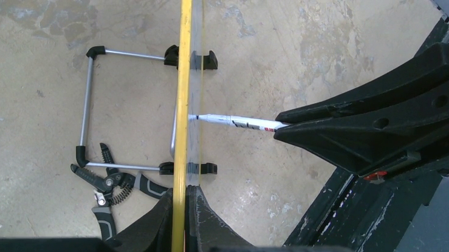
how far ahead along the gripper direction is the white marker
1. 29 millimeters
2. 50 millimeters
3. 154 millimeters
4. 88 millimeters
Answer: 4.
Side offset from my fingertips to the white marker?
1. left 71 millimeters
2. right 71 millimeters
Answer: 2.
